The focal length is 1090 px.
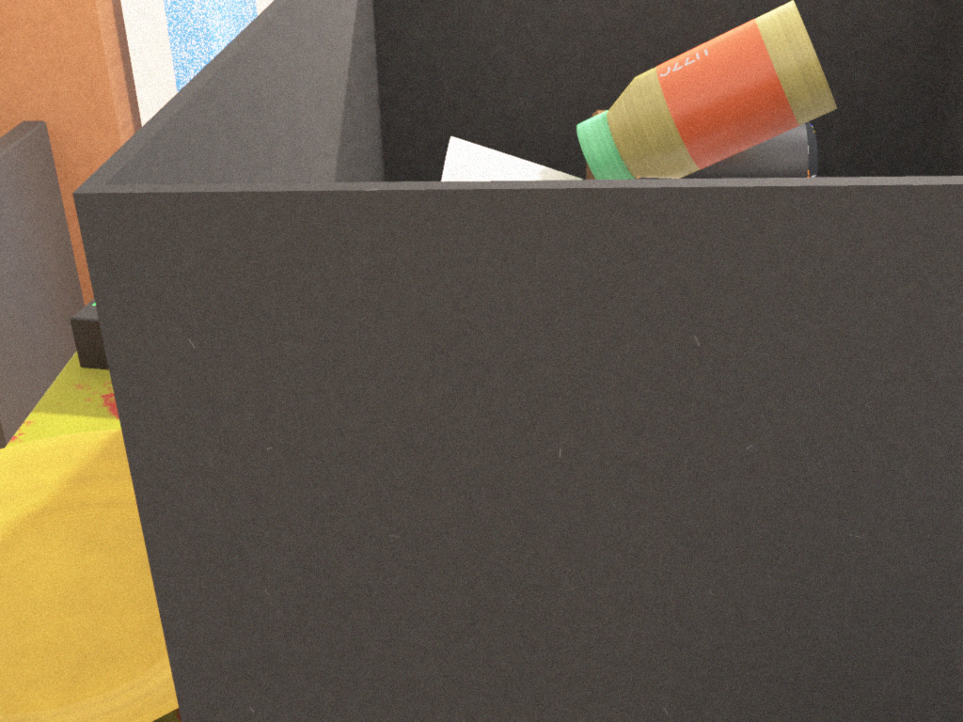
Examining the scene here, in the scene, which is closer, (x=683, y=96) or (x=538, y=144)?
(x=683, y=96)

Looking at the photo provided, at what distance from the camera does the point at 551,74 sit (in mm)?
565

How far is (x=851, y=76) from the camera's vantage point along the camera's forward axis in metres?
0.562

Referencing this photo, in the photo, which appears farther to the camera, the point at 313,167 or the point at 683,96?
the point at 683,96

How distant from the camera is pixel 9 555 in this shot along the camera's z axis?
444 millimetres

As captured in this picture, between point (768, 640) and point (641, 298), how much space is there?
0.084 meters

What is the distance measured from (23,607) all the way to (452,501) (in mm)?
273

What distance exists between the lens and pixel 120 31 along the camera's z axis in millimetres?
1888

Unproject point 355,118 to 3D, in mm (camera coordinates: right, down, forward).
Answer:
(-56, -108, 485)

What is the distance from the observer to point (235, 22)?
1963mm

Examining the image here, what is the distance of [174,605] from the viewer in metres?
0.226

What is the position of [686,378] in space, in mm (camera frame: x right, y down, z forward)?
(37, 3, 197)

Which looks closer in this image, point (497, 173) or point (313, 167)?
point (313, 167)

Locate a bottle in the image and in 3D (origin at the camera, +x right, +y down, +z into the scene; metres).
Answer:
(711, 102), at (0.086, -0.097, 0.409)

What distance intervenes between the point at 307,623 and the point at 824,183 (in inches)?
5.27

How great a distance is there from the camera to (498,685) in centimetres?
23.4

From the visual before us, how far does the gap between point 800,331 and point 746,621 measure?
0.220ft

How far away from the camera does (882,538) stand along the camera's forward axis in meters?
0.213
